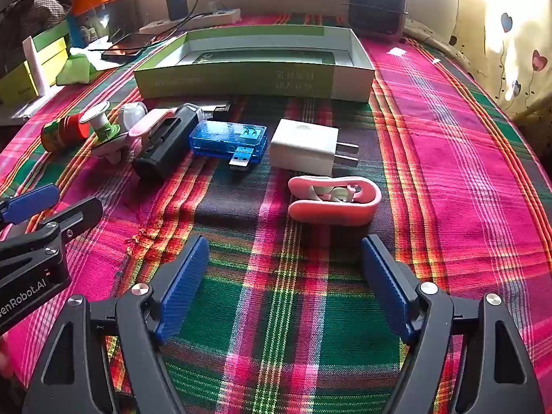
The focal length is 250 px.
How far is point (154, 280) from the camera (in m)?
0.074
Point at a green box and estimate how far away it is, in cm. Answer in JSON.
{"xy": [315, 69], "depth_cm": 20.0}
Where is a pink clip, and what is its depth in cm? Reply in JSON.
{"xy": [320, 205], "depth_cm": 12.2}
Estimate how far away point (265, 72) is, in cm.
20.6
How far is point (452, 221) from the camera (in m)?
0.127
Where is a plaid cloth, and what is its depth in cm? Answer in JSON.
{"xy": [284, 337], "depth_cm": 9.1}
